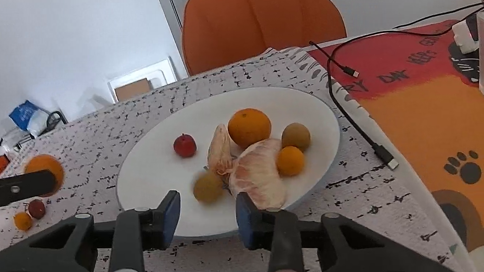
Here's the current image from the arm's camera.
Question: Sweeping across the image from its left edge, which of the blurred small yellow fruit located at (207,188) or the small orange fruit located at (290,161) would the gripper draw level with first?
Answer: the blurred small yellow fruit

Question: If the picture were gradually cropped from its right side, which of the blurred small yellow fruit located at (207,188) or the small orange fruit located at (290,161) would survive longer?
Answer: the blurred small yellow fruit

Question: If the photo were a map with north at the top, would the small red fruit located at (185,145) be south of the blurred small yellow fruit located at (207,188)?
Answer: no

